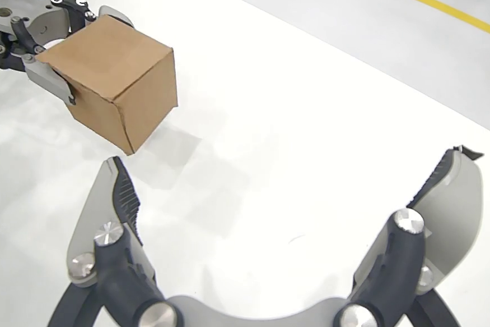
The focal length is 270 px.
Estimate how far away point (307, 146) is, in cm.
36.6
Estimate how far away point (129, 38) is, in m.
0.253
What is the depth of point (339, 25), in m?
1.480
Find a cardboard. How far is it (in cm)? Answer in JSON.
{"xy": [118, 72], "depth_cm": 22.9}
